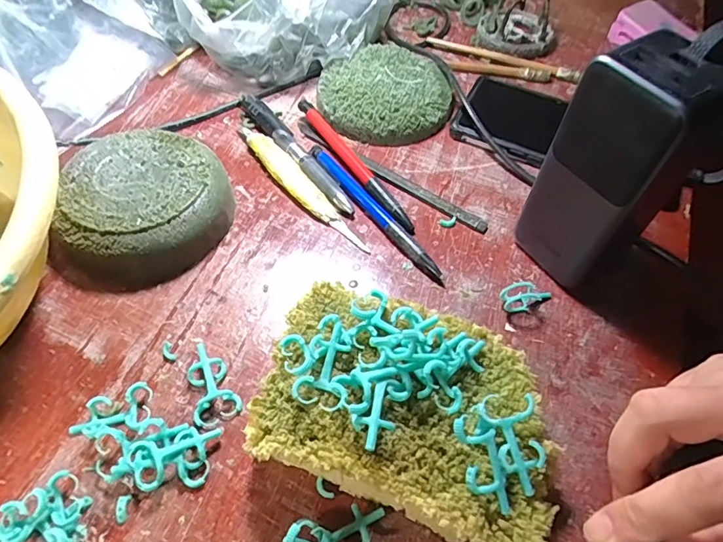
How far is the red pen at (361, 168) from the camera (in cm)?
35.0
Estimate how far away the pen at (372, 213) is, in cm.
32.8
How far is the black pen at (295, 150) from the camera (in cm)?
35.4
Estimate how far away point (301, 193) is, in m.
0.33
